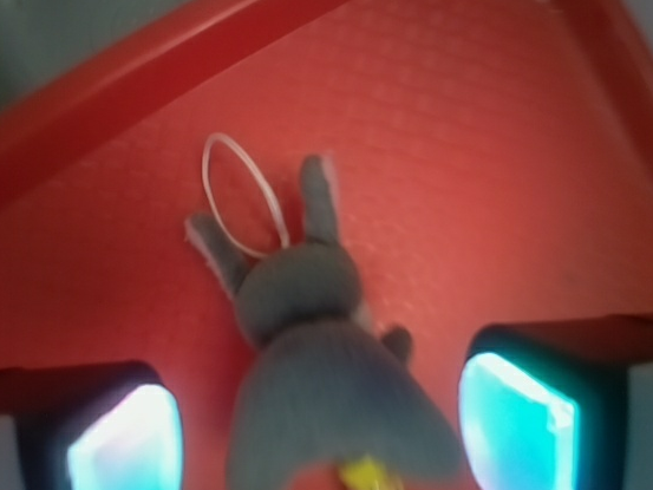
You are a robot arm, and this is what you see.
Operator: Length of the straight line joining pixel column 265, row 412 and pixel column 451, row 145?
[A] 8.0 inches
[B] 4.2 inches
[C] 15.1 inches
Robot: B
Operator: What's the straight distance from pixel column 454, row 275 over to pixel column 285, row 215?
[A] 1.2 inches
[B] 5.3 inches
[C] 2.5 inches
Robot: C
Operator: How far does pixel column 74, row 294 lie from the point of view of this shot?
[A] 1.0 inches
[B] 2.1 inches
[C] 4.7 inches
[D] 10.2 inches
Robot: C
